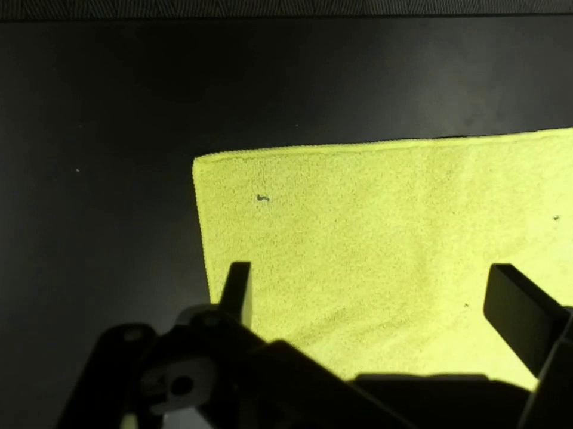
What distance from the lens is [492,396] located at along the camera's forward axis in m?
0.09

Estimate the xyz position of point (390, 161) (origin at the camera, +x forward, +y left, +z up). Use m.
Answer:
(0.333, -0.079, 0.041)

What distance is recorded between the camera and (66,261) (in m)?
0.30

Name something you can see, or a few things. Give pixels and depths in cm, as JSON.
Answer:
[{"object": "towel", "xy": [357, 226], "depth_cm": 34.4}]

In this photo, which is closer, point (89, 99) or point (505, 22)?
point (89, 99)

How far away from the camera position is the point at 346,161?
1.062ft

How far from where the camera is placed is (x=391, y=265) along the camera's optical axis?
363 millimetres

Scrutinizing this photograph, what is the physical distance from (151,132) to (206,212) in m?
0.07

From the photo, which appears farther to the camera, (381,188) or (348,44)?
(381,188)

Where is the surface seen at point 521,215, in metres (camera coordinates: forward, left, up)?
(0.379, -0.204, -0.001)

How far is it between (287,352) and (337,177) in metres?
0.24

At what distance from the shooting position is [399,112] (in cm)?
32.3

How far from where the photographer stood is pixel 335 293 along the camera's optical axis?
0.36 metres

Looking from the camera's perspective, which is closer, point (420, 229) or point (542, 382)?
point (542, 382)

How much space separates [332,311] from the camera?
14.36 inches

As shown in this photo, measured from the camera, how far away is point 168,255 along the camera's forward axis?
319mm

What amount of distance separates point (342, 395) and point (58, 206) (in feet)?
0.87

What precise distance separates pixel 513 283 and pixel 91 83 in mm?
254
